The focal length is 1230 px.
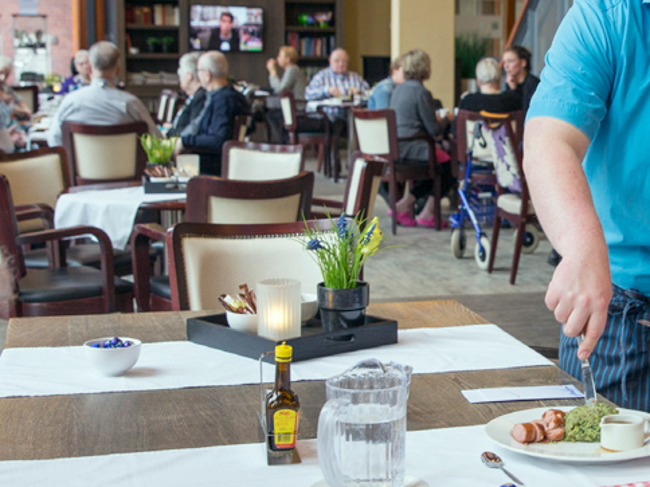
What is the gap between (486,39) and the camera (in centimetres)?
2228

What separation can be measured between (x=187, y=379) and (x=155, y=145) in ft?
13.3

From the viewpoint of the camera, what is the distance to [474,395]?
2322mm

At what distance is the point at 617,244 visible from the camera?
2.63 metres

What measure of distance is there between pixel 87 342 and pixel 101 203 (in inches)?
122

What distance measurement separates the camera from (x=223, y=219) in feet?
15.6

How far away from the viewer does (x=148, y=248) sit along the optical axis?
5151 millimetres

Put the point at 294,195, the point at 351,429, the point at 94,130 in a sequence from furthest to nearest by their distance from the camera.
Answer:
1. the point at 94,130
2. the point at 294,195
3. the point at 351,429

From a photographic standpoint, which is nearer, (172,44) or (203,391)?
(203,391)

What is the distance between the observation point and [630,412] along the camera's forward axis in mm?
2022

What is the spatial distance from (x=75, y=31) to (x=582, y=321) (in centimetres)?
1818

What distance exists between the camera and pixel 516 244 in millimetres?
7834

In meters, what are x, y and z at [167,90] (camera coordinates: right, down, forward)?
(-2.10, -2.05, 17.11)

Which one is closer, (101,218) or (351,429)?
(351,429)

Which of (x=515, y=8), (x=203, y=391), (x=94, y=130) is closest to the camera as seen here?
(x=203, y=391)

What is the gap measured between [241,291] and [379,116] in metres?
7.10

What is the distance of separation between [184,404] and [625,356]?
38.6 inches

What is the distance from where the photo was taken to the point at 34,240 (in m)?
5.12

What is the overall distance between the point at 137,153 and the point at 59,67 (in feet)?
44.8

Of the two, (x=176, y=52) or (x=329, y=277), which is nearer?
(x=329, y=277)

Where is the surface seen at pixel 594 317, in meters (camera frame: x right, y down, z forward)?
(0.45, 0.12, 2.02)

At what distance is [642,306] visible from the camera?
263 cm

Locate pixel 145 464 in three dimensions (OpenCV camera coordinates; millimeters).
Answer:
(-277, 345, 1943)
